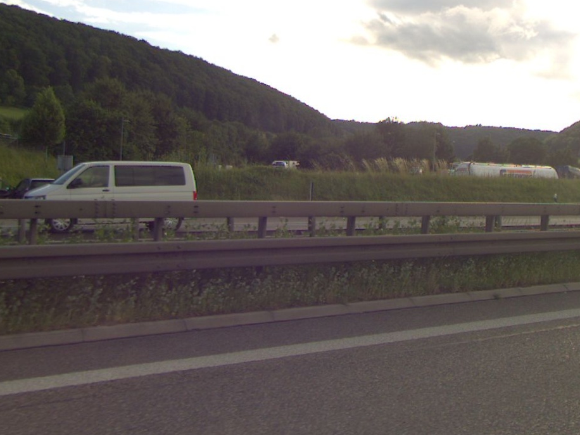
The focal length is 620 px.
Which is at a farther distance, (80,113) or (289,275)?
(80,113)

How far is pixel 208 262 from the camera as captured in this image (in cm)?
701

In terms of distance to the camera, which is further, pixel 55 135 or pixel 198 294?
pixel 55 135

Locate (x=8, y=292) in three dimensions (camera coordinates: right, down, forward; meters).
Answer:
(-2.78, 0.70, 6.29)

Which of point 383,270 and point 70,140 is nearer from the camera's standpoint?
point 383,270

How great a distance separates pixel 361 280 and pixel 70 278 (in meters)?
3.50

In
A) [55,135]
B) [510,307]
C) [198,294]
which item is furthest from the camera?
[55,135]

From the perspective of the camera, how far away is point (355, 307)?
288 inches

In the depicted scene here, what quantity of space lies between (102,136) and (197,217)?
61793mm

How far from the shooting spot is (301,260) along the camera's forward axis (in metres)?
8.11

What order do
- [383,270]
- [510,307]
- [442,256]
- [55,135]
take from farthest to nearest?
[55,135]
[442,256]
[383,270]
[510,307]

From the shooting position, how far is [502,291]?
28.2 feet

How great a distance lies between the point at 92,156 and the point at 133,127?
7338mm

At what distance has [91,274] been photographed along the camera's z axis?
6.77 meters

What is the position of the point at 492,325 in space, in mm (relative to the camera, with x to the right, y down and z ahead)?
(2157, 1101, 6659)

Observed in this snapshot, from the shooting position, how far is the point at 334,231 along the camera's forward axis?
930cm

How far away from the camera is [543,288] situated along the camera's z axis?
29.5 feet

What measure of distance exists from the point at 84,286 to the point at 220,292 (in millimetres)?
1427

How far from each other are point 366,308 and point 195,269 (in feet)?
6.73

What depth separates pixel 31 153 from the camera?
58816 millimetres

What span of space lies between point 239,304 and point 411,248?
2724 millimetres

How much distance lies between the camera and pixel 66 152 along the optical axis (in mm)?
53347

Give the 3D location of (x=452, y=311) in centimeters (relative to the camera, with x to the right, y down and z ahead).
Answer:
(191, 105, 731)
